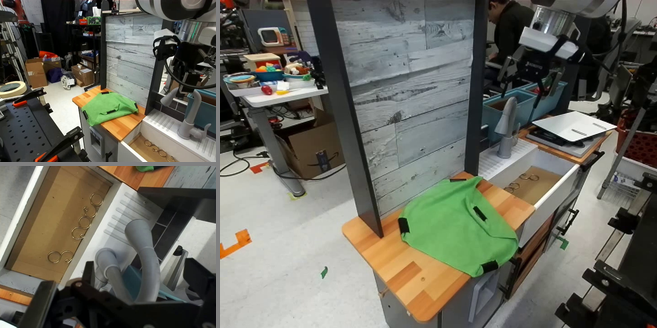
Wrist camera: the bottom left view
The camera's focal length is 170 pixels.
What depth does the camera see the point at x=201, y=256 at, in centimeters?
Around 106.1 cm.
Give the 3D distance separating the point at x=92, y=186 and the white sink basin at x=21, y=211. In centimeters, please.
Just about 18.2 cm.
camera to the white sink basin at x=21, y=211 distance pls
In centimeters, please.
Looks like 33.8 cm.
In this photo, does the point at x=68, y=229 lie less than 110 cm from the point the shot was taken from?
Yes.
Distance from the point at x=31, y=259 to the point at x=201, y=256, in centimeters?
Approximately 102.2 cm.
